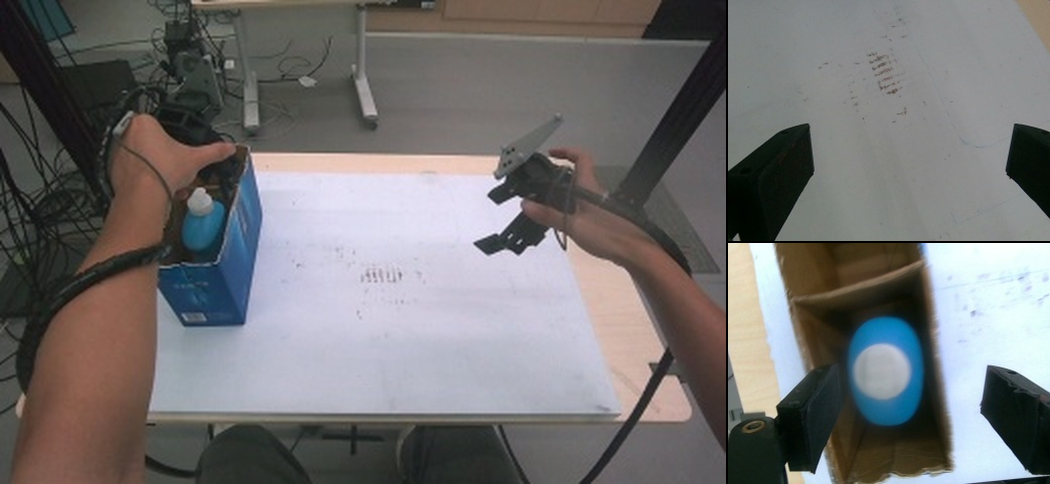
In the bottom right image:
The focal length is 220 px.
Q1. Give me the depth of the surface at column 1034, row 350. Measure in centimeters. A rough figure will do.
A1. Depth: 30 cm.

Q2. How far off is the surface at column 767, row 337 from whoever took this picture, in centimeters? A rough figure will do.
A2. The surface at column 767, row 337 sits about 35 cm away.

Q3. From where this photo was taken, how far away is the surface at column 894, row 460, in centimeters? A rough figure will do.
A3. 19 cm, roughly.

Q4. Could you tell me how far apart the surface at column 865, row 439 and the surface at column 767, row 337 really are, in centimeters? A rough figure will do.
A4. Best guess: 24 cm.

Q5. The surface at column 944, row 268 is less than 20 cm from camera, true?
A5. no

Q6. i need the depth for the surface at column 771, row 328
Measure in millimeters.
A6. Somewhere near 340 mm.

